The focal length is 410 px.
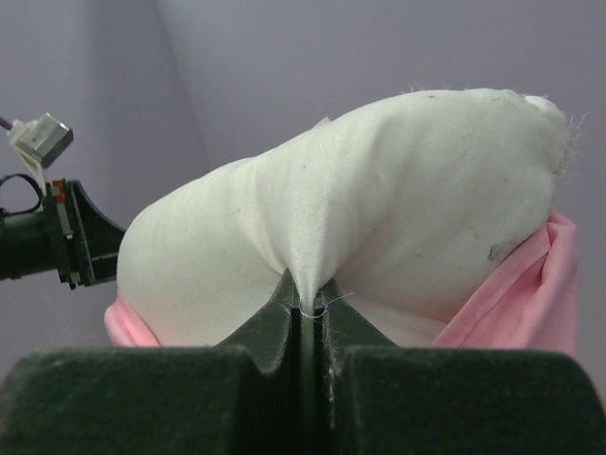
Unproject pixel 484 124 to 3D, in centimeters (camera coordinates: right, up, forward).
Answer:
(7.1, 4.0, 15.7)

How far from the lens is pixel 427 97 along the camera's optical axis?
15.9 cm

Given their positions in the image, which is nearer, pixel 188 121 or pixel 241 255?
pixel 241 255

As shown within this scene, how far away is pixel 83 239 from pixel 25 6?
516 mm

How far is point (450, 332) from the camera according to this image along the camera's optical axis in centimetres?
15.3

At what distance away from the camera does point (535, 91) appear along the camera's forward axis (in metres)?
0.514

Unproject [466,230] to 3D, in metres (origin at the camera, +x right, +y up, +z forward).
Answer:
(0.063, -0.001, 0.156)

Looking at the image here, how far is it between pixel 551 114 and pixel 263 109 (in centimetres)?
65.5

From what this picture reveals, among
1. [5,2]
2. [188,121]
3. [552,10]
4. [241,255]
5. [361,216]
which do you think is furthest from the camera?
[188,121]

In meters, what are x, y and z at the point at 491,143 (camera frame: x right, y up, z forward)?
(0.073, 0.032, 0.156)

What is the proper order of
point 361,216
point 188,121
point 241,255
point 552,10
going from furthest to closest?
point 188,121 > point 552,10 > point 241,255 > point 361,216

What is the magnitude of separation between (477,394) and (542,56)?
592 mm

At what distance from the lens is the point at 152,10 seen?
826 mm

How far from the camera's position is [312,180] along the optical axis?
150 mm

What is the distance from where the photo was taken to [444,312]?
16.1cm

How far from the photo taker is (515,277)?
0.159m

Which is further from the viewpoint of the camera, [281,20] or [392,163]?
[281,20]

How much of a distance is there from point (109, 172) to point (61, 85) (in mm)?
161

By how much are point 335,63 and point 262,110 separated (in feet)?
0.597

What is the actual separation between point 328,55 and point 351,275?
588mm

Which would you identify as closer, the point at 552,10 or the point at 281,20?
the point at 552,10

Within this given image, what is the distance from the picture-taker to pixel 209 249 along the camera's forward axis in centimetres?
18.8

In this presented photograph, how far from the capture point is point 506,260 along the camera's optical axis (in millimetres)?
160
